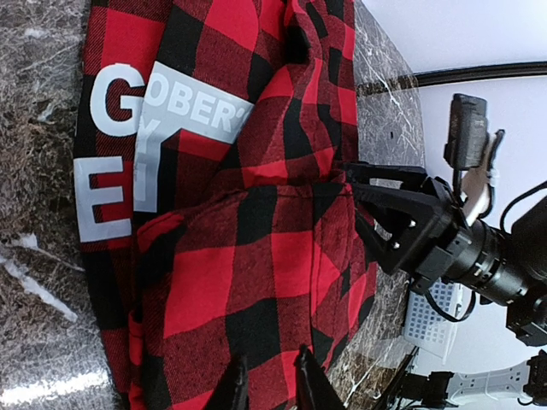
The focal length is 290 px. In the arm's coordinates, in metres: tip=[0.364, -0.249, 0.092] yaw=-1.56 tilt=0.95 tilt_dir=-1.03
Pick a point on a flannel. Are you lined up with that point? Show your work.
Flannel: at (244, 262)
Spot straight below the gripper: (192, 327)
Error right in the picture ≈ 0.031 m
Error up in the picture ≈ 0.026 m
Picture right, in the arm's axes = (cos(yaw), sin(yaw)) = (cos(-1.56), sin(-1.56)) = (0.011, -1.000)
Picture up, in the arm's axes = (-sin(yaw), cos(yaw)) = (1.000, 0.011)
Move = error right * picture right + error up * picture up = 0.031 * (0.011, -1.000) + 0.026 * (1.000, 0.011) = (0.026, -0.031) m
Goal = tip + move = (0.364, -0.249) + (0.026, -0.031) = (0.390, -0.280) m
Distance to move = sqrt(0.026^2 + (-0.031)^2) = 0.040 m
Lined up (within 0.02 m)? 0.040 >= 0.02, so no
